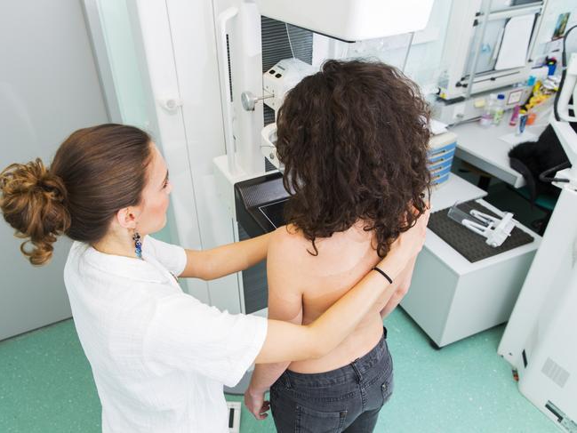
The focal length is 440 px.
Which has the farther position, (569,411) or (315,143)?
(569,411)

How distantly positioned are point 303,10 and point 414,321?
1.75 metres

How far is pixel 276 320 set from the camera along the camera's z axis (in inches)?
35.9

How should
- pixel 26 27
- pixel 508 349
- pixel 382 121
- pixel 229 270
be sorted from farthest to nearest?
pixel 508 349 > pixel 26 27 > pixel 229 270 > pixel 382 121

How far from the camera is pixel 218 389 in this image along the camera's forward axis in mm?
1073

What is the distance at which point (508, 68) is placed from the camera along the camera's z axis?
8.13ft

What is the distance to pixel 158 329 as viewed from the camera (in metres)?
0.76

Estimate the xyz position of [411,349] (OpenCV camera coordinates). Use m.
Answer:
(0.59, 0.64, 2.14)

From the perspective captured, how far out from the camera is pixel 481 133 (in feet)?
7.99

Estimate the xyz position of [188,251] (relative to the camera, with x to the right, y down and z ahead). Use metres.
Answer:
(-0.27, 0.09, 1.20)

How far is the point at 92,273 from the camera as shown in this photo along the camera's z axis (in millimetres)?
811

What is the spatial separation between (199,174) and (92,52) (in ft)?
2.10

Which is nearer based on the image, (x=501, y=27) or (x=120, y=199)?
(x=120, y=199)

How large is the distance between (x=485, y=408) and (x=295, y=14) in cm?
174

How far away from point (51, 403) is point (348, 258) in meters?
1.68

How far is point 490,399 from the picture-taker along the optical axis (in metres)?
1.91

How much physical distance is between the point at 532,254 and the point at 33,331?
2.41m

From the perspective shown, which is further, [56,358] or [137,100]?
[56,358]

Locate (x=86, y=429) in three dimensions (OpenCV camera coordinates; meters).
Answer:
(-0.82, 0.87, 1.81)

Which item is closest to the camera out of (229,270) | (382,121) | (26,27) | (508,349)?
(382,121)

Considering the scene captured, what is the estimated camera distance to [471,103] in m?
2.44

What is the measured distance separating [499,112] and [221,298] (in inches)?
71.9

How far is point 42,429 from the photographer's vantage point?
1809 mm
